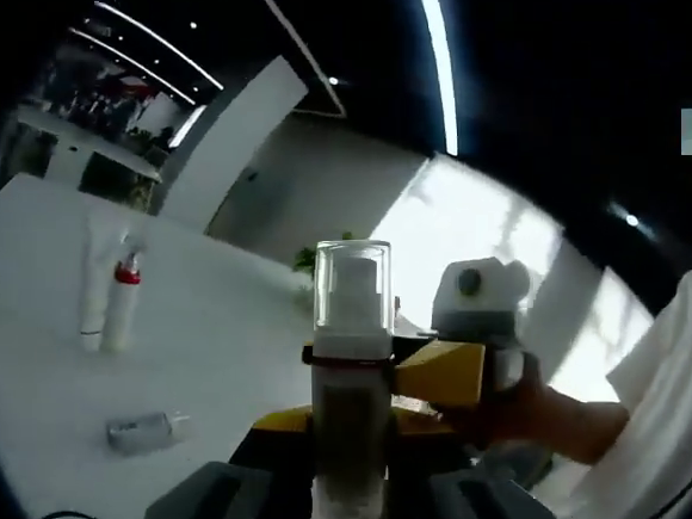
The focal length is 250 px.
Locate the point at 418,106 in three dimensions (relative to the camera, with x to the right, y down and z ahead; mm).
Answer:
(746, -1678, 2296)

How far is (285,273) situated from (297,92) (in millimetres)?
2292

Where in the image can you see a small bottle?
[146, 431]

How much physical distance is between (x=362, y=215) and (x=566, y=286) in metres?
2.231

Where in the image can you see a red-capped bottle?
(123,303)

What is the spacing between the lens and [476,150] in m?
2.305

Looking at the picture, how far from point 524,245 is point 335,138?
2537 millimetres

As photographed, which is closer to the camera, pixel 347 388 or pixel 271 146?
pixel 347 388

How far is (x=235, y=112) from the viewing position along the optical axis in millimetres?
2082

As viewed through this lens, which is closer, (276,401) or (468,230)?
(276,401)

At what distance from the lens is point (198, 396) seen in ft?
0.948

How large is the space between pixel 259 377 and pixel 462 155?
9.626 ft

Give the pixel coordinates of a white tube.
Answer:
[90, 296]

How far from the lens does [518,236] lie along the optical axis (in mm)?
2067

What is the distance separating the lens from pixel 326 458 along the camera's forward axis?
76 millimetres

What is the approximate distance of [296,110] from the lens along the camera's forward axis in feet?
10.690

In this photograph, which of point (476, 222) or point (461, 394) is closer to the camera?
point (461, 394)

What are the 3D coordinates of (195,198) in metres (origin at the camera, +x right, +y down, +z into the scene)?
(-1.554, -0.680, 2.243)

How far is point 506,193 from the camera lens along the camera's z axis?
222.4 centimetres

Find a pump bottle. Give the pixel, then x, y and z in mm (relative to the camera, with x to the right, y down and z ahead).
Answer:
(351,377), at (2, 42, 83)

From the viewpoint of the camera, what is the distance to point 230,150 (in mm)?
2302

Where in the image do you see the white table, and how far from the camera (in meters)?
(223, 329), 0.514 meters
